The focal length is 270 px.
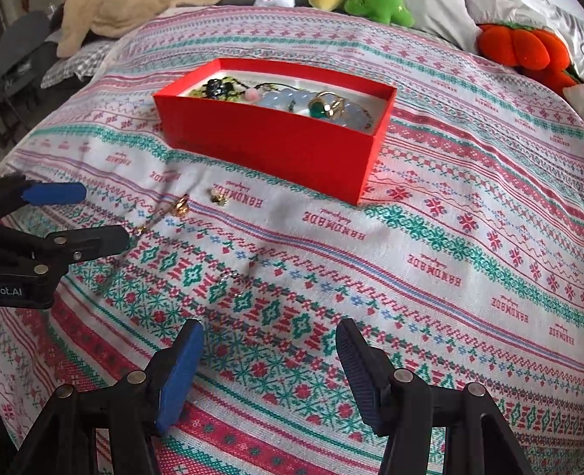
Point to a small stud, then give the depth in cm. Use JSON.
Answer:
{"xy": [218, 198], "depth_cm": 18.4}

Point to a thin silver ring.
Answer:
(232, 284)

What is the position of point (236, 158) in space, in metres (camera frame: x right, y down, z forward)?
(-0.043, -0.062, 0.198)

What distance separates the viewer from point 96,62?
1.849 ft

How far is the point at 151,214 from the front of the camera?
17.8 cm

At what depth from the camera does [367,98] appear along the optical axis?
7.58 inches

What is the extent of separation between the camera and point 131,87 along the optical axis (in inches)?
11.65

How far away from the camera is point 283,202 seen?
176 millimetres

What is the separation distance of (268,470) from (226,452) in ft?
0.07

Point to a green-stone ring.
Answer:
(325, 107)

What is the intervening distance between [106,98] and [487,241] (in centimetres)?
45.9

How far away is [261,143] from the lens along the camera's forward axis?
6.88 inches

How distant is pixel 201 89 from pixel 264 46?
0.23 metres

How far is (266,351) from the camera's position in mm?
118

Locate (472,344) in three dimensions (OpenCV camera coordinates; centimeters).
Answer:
(11.4, 6.3, 12.7)

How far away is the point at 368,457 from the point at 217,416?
0.244 feet

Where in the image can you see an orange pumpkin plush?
[526,49]

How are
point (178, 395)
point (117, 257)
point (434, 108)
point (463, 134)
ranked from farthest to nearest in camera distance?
1. point (434, 108)
2. point (463, 134)
3. point (117, 257)
4. point (178, 395)

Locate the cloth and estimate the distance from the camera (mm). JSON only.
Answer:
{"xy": [452, 267], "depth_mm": 150}

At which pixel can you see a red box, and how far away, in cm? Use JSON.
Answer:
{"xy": [274, 146], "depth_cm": 17.2}

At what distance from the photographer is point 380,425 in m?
0.06

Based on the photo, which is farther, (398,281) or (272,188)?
(272,188)

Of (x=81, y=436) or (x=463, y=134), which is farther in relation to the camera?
(x=463, y=134)
